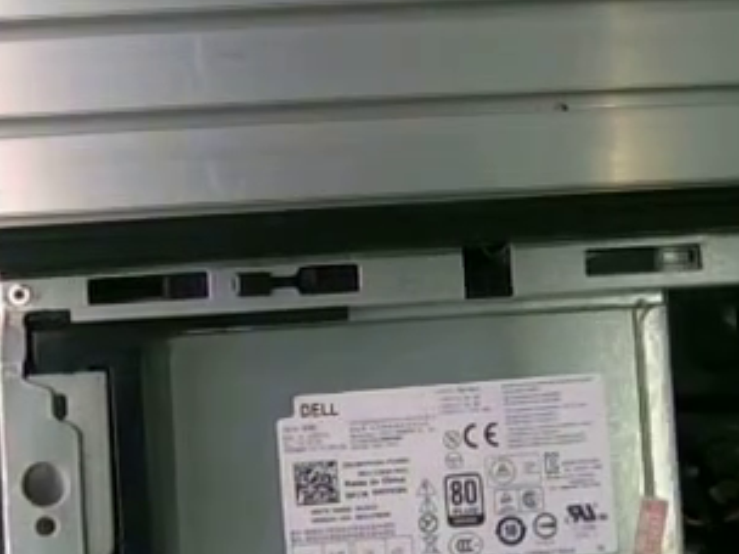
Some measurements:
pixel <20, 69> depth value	38.3 centimetres
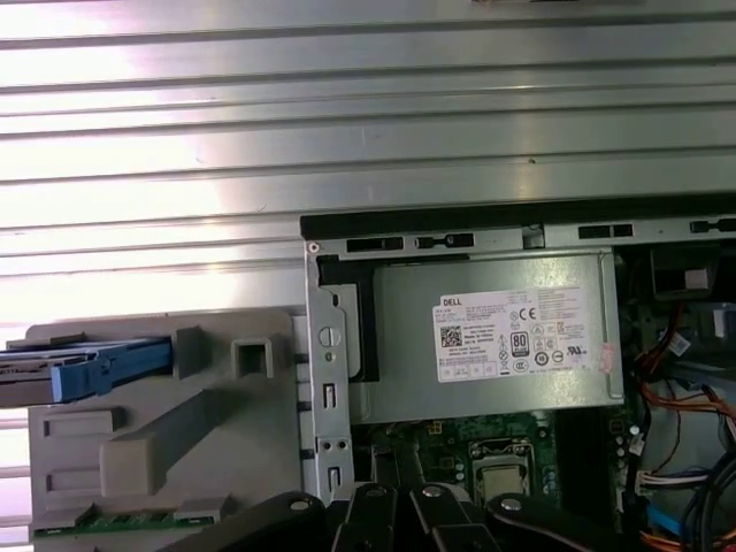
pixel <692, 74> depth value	39.4 centimetres
